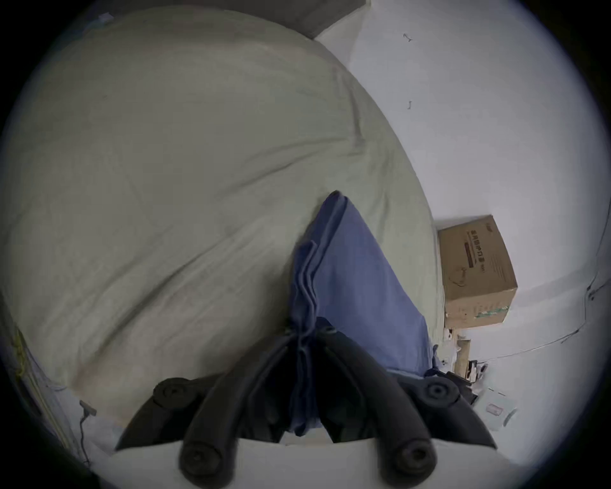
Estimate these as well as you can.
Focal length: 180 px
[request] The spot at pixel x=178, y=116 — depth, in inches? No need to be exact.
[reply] 3 inches
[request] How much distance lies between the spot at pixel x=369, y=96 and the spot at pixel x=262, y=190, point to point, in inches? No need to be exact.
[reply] 38 inches
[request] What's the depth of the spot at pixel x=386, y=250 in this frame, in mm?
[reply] 227 millimetres
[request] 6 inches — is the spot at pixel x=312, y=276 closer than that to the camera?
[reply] yes
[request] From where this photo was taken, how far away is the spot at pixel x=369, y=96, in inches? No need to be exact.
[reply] 26 inches
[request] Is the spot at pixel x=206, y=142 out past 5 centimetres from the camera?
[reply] yes
